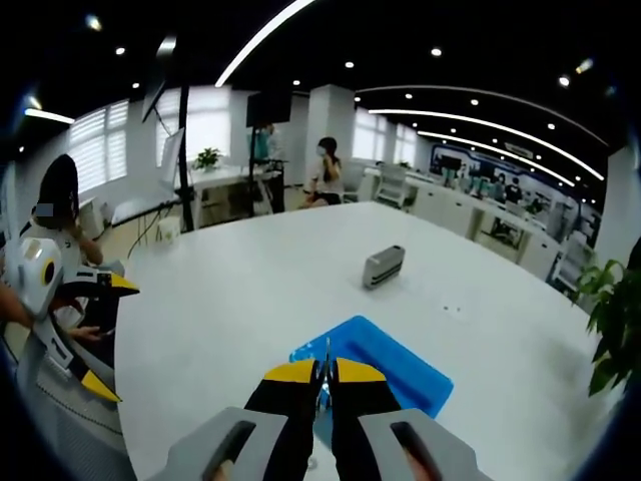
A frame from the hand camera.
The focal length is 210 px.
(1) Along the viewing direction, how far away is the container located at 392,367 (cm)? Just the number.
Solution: 24.8
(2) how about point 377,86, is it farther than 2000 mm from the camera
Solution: Yes
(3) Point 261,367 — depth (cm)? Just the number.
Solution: 25.2
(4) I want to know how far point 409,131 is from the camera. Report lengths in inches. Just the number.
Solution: 211.5
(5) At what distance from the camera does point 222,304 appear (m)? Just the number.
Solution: 0.351
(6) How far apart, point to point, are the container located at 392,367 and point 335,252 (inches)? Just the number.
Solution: 14.2
